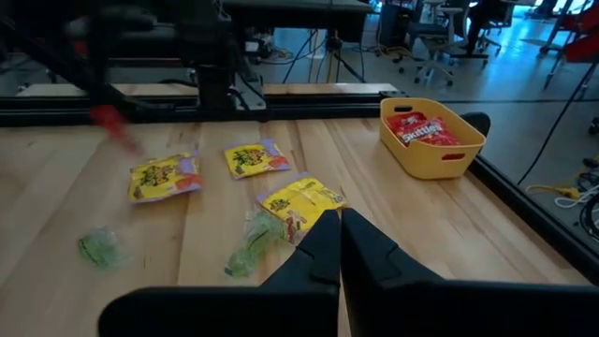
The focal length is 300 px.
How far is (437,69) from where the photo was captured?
12.073ft

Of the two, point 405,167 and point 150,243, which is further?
point 405,167

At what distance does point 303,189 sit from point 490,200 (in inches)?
9.49

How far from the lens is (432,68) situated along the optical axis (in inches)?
147.95

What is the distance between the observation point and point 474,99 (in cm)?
310.4

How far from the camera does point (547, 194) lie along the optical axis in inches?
72.33

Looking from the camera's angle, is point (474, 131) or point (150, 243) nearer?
point (150, 243)

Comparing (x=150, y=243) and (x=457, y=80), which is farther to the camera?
(x=457, y=80)

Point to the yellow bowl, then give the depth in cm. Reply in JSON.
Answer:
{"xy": [458, 154], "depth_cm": 38.8}

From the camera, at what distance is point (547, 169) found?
208.2 centimetres

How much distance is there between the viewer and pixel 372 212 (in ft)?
1.17

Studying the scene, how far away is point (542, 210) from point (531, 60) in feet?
17.46

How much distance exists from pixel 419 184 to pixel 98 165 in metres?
0.42

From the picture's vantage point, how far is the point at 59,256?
275 millimetres

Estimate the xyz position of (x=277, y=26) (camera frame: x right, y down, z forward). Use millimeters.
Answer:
(-67, -378, 800)

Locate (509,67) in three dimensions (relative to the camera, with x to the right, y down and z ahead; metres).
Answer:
(2.833, -1.402, 4.140)

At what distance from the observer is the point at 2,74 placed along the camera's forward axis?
220.5cm

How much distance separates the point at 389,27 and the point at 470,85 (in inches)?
65.02
